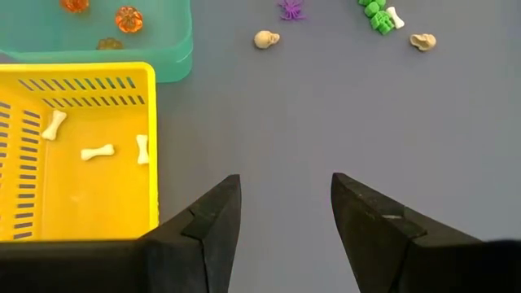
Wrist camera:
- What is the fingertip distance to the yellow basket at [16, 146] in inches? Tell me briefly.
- roughly 8.1 inches
